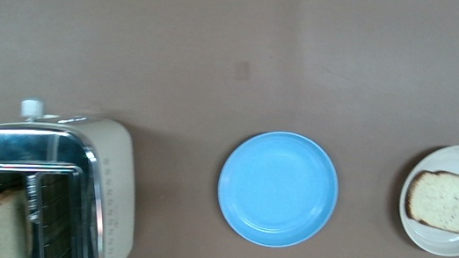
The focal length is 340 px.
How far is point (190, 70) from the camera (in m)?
0.552
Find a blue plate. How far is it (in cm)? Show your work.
Position in the image: (279, 183)
Edges: (218, 189), (337, 189)
Apparent size = 337 - 218 = 119 px
Real size ~ 20.0 cm
Distance = focal length * real size / apparent size = 340 * 20.0 / 119 = 57.1 cm
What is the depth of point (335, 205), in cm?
59.7
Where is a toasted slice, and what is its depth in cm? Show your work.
Position in the image: (447, 201)
Edges: (439, 228), (452, 173)
Apparent size = sqrt((452 - 439)**2 + (228 - 173)**2) = 57 px
Real size ~ 10.0 cm
Distance = focal length * real size / apparent size = 340 * 10.0 / 57 = 59.6 cm
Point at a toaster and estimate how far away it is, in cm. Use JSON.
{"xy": [71, 163], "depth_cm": 38.3}
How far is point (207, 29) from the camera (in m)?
0.544
